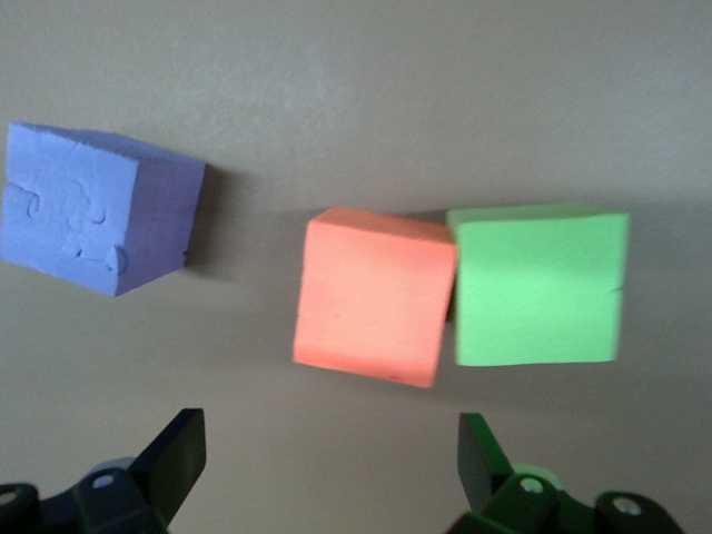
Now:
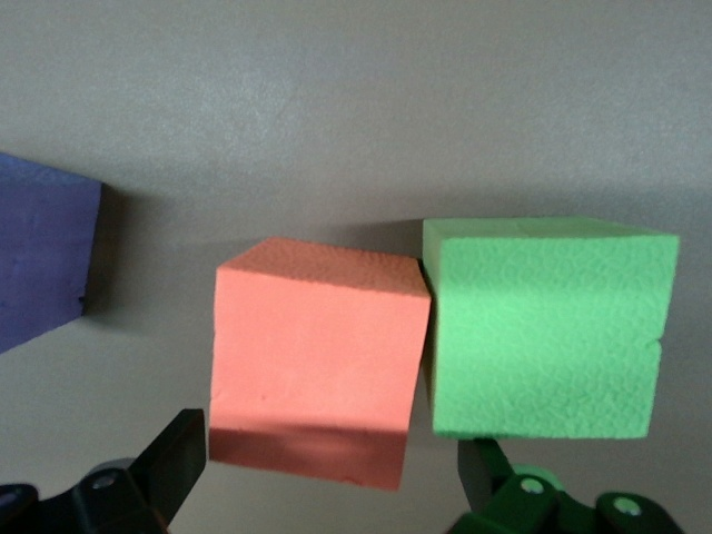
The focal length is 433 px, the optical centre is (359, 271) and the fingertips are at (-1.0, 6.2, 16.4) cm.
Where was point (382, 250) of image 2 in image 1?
[420, 219]
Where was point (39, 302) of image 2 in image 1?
[164, 250]
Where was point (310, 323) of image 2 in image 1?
[371, 262]
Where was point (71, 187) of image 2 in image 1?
[189, 165]
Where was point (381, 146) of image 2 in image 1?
[422, 137]
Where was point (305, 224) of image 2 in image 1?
[360, 198]
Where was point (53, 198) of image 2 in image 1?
[179, 173]
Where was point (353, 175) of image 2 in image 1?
[399, 159]
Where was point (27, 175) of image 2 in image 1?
[160, 155]
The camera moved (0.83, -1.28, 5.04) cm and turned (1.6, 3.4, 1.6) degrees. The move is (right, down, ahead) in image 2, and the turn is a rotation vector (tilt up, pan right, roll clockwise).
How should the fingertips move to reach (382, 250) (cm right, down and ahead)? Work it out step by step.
Match in image 1: (420, 219)
Lens distortion: small
Corrected for the turn = (420, 219) rotated by (-1.6, -3.4, -1.6) degrees = (393, 230)
Parallax in y = 230 - 250 = -20 px
Pixels from centre = 230 - 271 = -41 px
Depth = (focal length * move down - pixels from centre * move ahead) / parallax = (433 * (-1.28) - (-41) * 5.04) / (-20) = (-554.24 - (-206.64)) / (-20) = -347.6 / (-20) = 17.4 cm
Right of the camera = (x - centre x) * depth / focal length = (382 - 359) * 17.4 / 433 = 0.9 cm
Down from the camera = (y - centre y) * depth / focal length = (250 - 271) * 17.4 / 433 = -0.8 cm
Offset = (right, down, depth) - fingertips = (0.9, -0.8, 17.4) - (-1.0, 6.2, 16.4) = (1.9, -7.0, 1.0) cm
Between the fingers? no
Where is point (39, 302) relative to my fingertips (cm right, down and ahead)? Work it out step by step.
Match in image 1: (164, 250)
Lens distortion: small
Corrected for the turn = (164, 250) rotated by (-1.6, -3.4, -1.6) degrees = (132, 268)
Parallax in x = 132 - 39 = 93 px
Pixels from centre = 132 - 359 = -227 px
Depth = (focal length * move right - pixels from centre * move ahead) / parallax = (433 * 0.83 - (-227) * 5.04) / 93 = (359.39 - (-1144.08)) / 93 = 1503.47 / 93 = 16.2 cm
Right of the camera ~ -12.2 cm
Down from the camera ~ 1.1 cm
Offset = (right, down, depth) - fingertips = (-12.2, 1.1, 16.2) - (-1.0, 6.2, 16.4) = (-11.2, -5.1, -0.2) cm
Between the fingers? no
